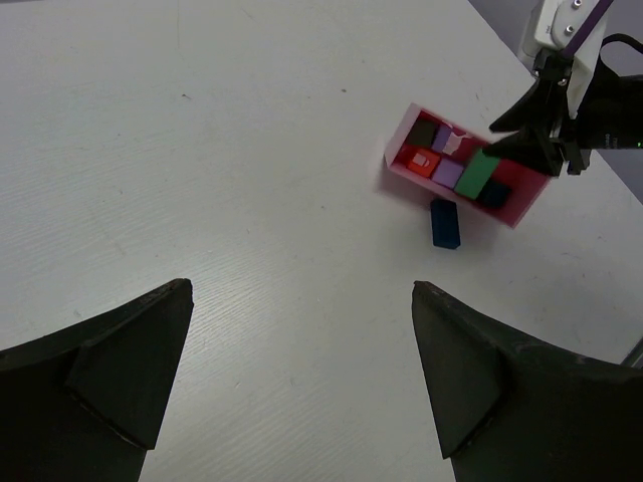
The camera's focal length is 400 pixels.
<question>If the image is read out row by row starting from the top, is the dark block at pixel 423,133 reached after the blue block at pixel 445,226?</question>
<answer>no</answer>
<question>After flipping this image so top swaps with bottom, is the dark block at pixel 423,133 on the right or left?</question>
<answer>right</answer>
